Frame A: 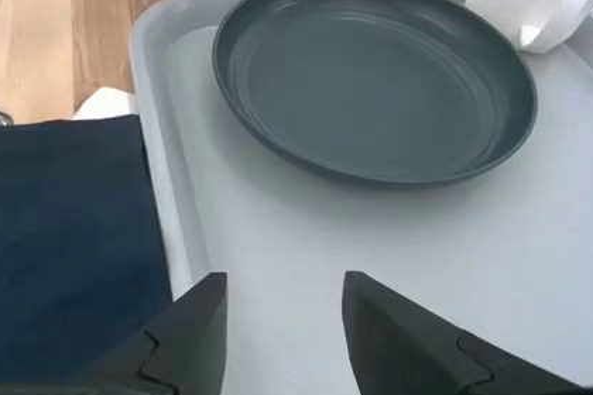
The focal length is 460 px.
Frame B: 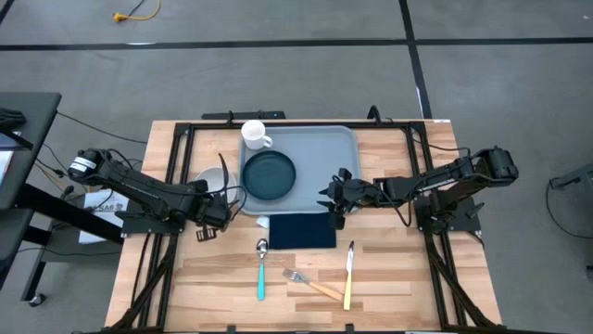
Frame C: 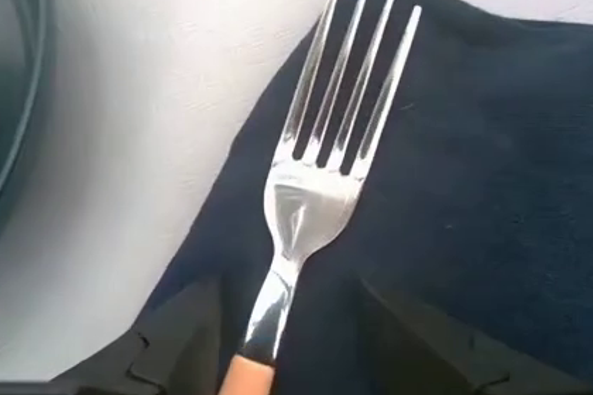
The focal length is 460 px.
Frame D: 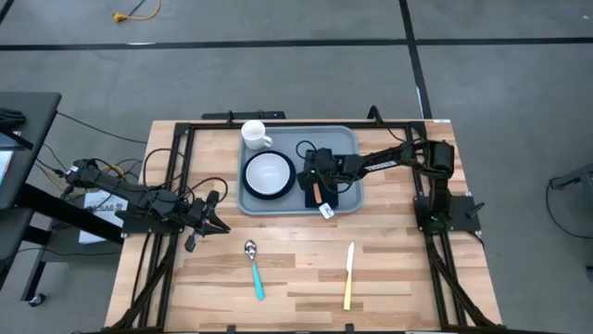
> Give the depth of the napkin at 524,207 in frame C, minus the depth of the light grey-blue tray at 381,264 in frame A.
-134 millimetres
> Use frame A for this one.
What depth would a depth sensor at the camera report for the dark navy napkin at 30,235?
225 millimetres
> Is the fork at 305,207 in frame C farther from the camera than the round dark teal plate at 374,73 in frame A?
No
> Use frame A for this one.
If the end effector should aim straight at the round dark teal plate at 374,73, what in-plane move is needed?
80 millimetres to the right; 32 millimetres up
